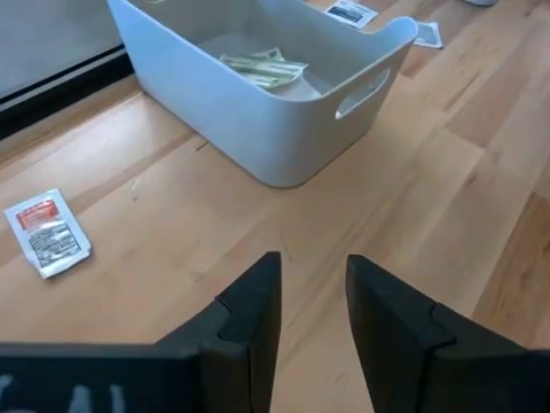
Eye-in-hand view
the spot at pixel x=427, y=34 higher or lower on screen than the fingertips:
higher
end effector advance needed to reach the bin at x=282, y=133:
4.6 inches
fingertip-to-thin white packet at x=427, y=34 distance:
15.5 inches
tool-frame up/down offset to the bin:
0.9 inches up
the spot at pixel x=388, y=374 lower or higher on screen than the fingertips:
lower
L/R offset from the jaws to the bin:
0.5 inches to the left
